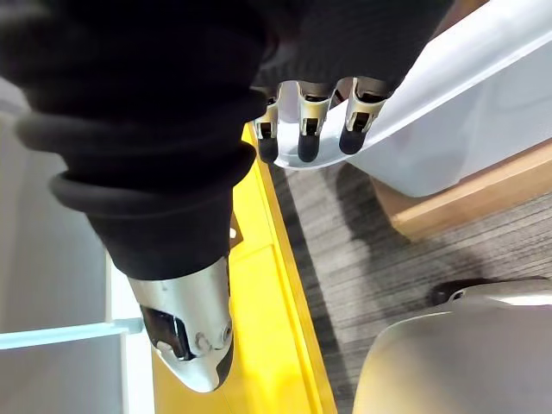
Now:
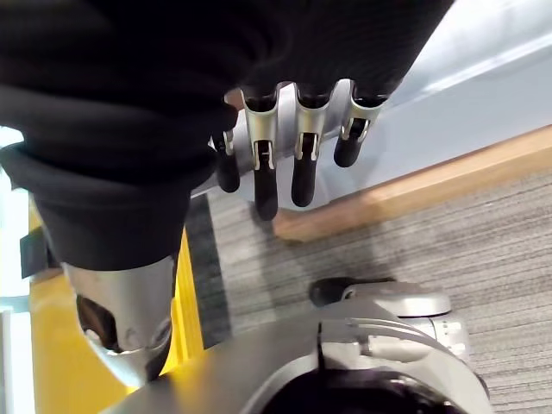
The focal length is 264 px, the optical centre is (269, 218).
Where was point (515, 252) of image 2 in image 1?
out of view
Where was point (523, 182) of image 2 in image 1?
out of view
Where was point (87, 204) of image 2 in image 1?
on the gripper
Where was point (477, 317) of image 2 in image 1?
out of view
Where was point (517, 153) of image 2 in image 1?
out of view
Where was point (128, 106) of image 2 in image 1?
on the gripper
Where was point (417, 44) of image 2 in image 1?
on the gripper
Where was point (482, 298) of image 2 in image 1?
out of view
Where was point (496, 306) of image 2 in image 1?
out of view
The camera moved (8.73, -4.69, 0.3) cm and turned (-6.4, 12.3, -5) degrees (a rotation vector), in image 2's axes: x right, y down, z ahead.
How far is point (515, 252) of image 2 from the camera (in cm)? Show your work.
In image 1: out of view, so can't triangulate
Depth by eye ≈ 45.6 cm
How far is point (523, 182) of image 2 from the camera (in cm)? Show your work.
In image 1: out of view, so can't triangulate
Depth by eye ≈ 46.7 cm
